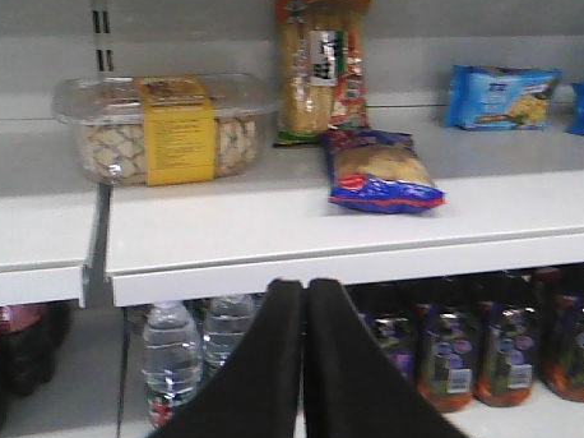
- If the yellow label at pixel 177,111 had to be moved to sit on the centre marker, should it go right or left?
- Right.
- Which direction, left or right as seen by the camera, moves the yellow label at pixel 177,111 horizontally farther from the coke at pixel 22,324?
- Right.
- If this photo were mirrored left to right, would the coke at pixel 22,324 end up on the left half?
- No.
